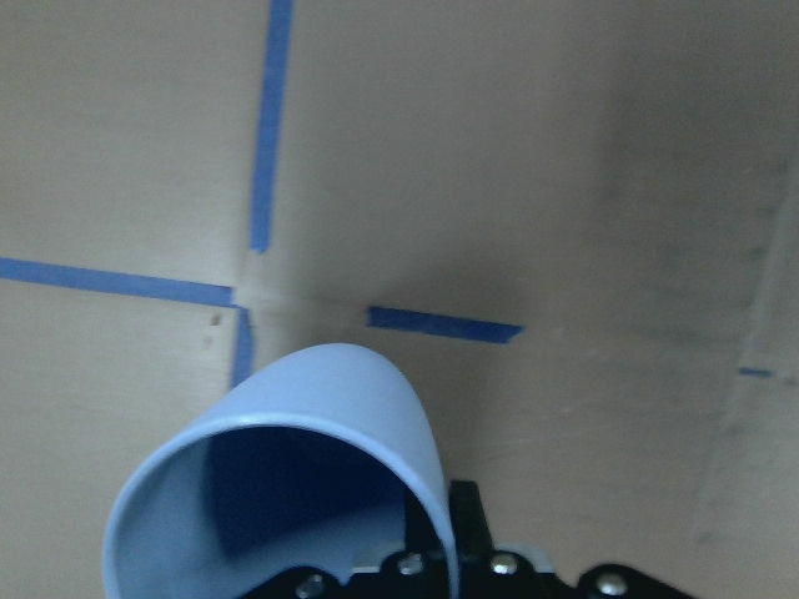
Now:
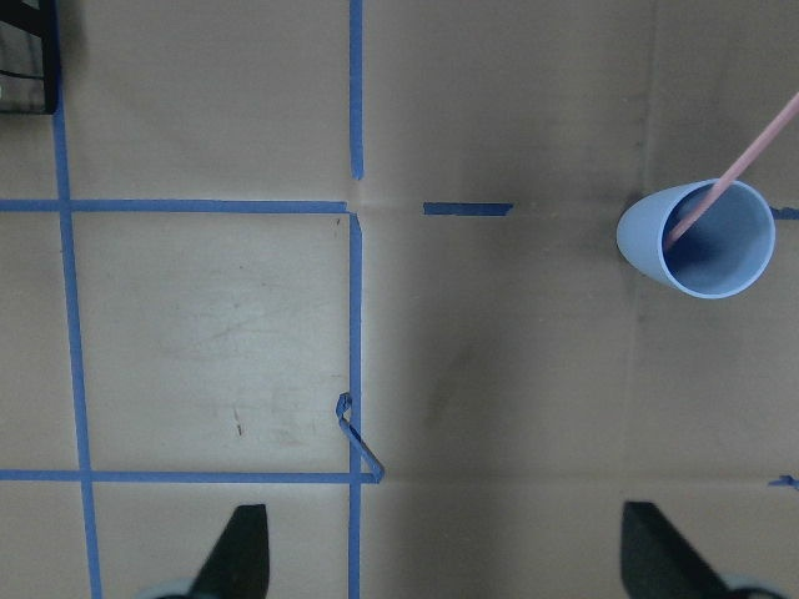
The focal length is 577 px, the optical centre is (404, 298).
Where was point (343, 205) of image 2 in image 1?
[229, 293]
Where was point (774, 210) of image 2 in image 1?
out of view
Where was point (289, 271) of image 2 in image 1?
[125, 391]
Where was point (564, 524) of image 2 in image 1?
out of view
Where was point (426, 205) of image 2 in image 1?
[373, 311]
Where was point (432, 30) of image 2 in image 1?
out of view
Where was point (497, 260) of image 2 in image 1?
[483, 415]
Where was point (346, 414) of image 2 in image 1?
out of view
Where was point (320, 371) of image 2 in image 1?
hidden
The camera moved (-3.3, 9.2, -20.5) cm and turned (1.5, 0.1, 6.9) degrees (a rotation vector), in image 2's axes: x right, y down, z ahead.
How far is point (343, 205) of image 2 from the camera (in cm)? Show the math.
Same point in image 1: (229, 293)
Lens distortion: small
With the camera's turn undone = (229, 293) rotated by (-1.5, -0.1, -6.9) degrees = (229, 329)
Shift in y = 329 - 205 = 124 px
Pixels from centre = 329 - 298 = 31 px
Depth = (focal length × move down - pixels from centre × move ahead) / shift = (577 × 9.2 - 31 × (-20.5)) / 124 = (5308.4 - (-635.5)) / 124 = 5943.9 / 124 = 47.9 cm
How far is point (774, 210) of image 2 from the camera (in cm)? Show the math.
Same point in image 1: out of view, so can't triangulate
Depth ≈ 47.9 cm
